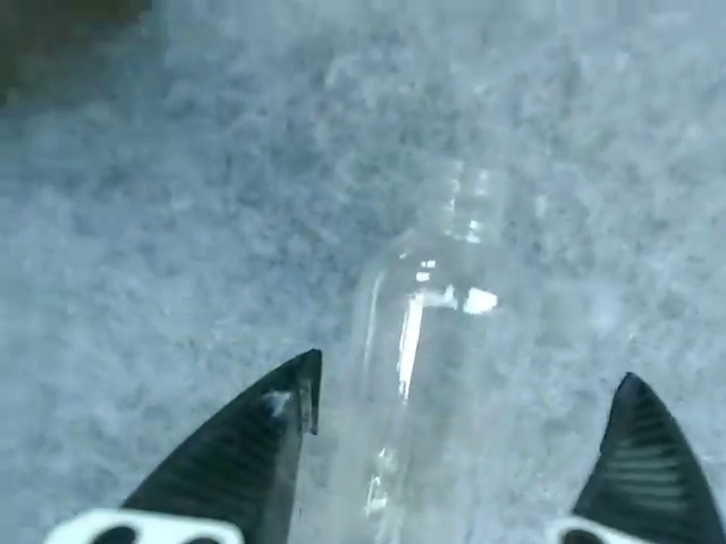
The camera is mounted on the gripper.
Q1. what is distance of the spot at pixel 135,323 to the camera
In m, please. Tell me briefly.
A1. Along the camera's viewing axis, the spot at pixel 135,323 is 0.141 metres out.

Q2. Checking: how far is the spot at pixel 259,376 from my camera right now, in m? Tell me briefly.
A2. The depth of the spot at pixel 259,376 is 0.146 metres.

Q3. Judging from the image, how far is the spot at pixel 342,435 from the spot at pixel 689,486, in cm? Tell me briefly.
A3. The distance from the spot at pixel 342,435 to the spot at pixel 689,486 is 9.4 centimetres.

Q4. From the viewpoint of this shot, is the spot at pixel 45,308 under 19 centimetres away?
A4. Yes.

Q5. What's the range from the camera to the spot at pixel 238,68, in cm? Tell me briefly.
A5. The camera is separated from the spot at pixel 238,68 by 12.3 centimetres.

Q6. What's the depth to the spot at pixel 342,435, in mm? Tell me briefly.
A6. Relative to the camera, the spot at pixel 342,435 sits at a depth of 153 millimetres.

